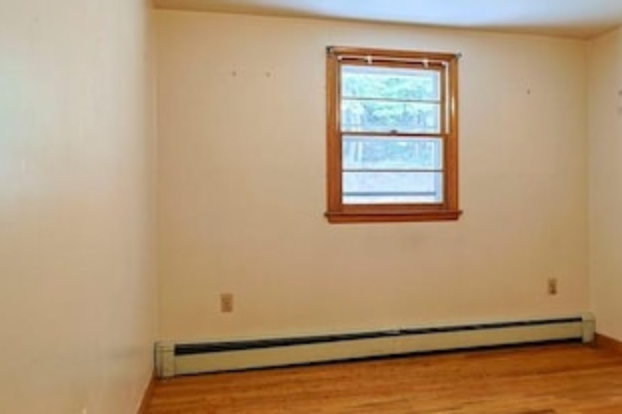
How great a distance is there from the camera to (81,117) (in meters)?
1.74

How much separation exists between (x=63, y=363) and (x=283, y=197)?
7.70ft

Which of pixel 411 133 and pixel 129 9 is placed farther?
pixel 411 133

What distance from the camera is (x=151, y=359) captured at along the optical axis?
11.4 ft

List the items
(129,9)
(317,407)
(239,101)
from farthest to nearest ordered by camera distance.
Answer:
(239,101) > (317,407) > (129,9)

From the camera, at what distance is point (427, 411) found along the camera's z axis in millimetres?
2952

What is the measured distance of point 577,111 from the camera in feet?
13.6

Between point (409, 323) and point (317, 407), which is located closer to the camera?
point (317, 407)

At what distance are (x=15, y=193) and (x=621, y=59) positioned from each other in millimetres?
3878

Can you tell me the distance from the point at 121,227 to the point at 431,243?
224cm

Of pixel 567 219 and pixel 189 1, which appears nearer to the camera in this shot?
pixel 189 1

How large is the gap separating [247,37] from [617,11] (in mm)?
2351

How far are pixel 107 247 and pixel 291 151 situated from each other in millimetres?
1850

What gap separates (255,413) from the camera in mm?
3032

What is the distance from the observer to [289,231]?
150 inches

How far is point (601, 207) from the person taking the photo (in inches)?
159

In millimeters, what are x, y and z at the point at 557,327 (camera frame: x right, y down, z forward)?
(1823, 879, 4085)

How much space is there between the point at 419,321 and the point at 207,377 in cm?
143

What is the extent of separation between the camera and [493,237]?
405 centimetres

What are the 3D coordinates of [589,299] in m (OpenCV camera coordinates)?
(2.11, 0.69, 4.16)

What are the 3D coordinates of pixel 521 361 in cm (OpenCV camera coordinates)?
(141, 102, 373)

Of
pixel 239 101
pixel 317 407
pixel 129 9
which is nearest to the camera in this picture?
pixel 129 9

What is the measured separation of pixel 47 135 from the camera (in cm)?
140
